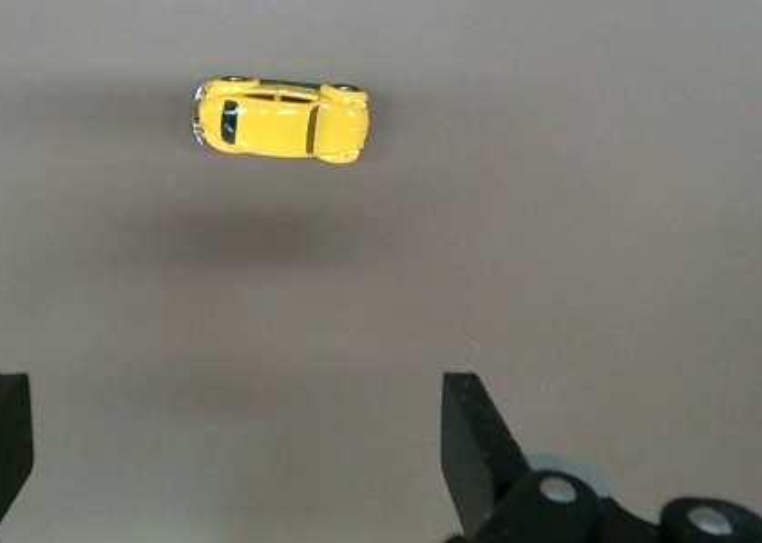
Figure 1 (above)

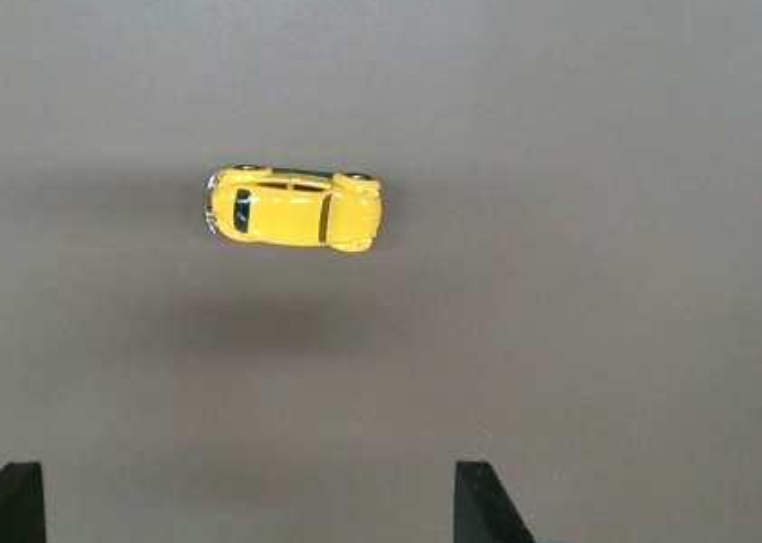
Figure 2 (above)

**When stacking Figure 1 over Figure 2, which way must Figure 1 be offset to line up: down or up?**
down

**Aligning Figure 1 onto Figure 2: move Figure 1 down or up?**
down

